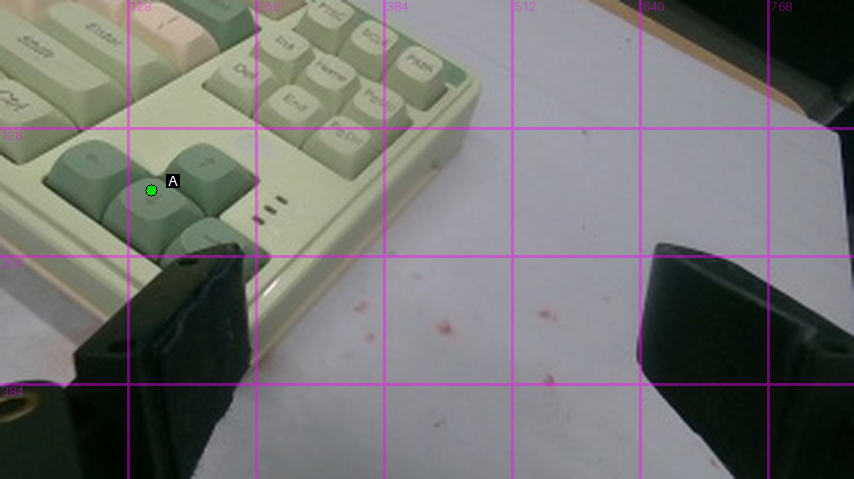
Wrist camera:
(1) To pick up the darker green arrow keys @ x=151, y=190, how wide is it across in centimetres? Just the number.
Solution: 1.7
